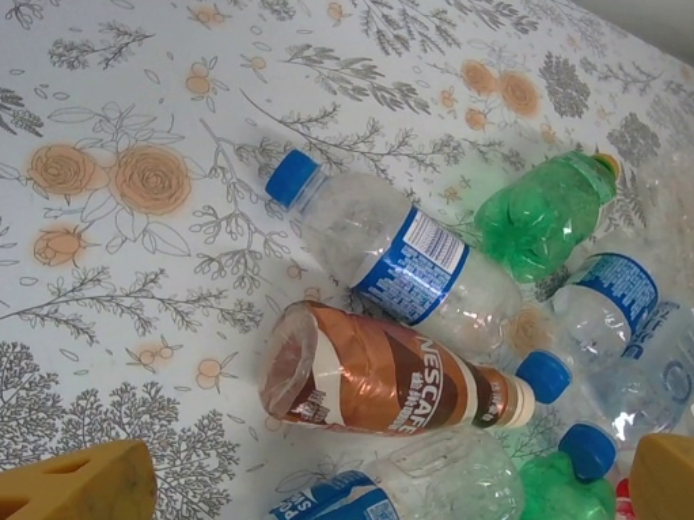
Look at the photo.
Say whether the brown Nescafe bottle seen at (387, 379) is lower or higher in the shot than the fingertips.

Higher

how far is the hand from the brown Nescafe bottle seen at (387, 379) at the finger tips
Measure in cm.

About 15.8 centimeters

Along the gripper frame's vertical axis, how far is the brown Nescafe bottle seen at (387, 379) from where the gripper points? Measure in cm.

Down 8.4 centimeters

